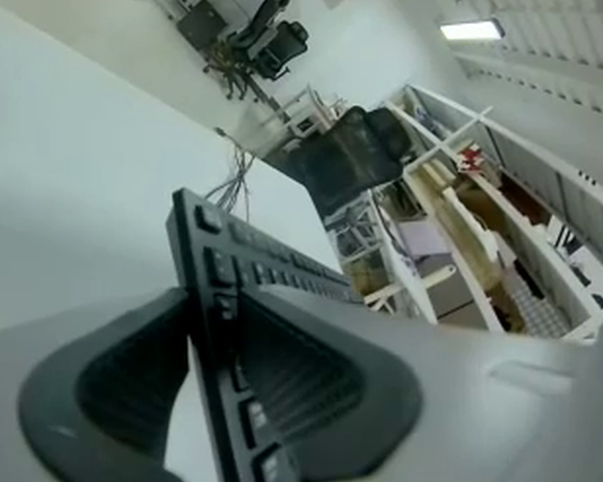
Q: Which is at less depth: the spot at column 136, row 196 or the spot at column 94, row 14?
(1) the spot at column 94, row 14 (2) the spot at column 136, row 196
A: (2)
Q: Which is at less depth: the spot at column 132, row 159 or the spot at column 425, row 98?
(1) the spot at column 132, row 159 (2) the spot at column 425, row 98
A: (1)
Q: Which is at less depth: the spot at column 85, row 116 or the spot at column 318, row 42?
(1) the spot at column 318, row 42 (2) the spot at column 85, row 116
A: (2)
Q: Looking at this photo, what's the depth of the spot at column 149, row 240?
(1) 352 mm (2) 251 mm
A: (2)
Q: Tell me the distance between the spot at column 318, row 42 and the spot at column 136, row 196.
(1) 2090 mm (2) 14949 mm (3) 4027 mm (4) 7759 mm
A: (3)
Q: What is the distance between the spot at column 132, row 159 and the spot at column 94, row 14, measured point to point?
(1) 6791 mm (2) 3813 mm (3) 2141 mm (4) 12097 mm
A: (3)
